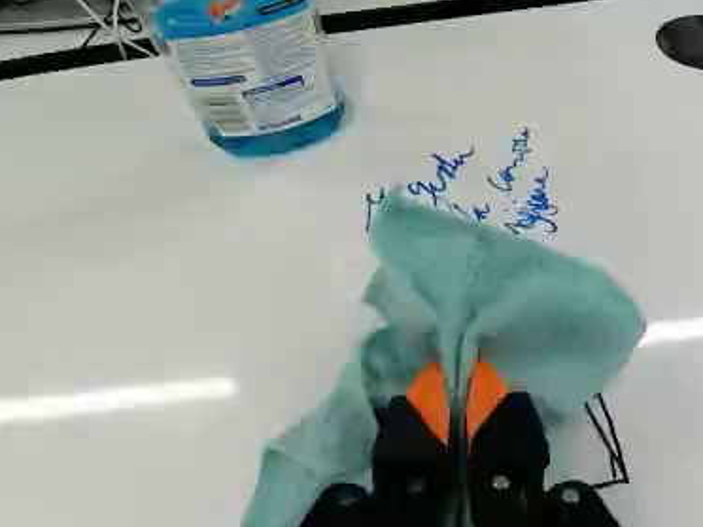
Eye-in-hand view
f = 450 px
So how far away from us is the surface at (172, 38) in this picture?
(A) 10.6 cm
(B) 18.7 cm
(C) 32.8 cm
C
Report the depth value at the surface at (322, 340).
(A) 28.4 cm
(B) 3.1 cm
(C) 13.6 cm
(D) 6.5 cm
A
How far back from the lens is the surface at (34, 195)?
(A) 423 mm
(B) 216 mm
A
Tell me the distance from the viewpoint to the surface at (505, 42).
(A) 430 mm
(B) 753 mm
A
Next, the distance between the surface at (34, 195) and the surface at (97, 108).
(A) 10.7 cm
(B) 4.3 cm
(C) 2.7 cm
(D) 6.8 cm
A
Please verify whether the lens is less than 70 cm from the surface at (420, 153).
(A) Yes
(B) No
A
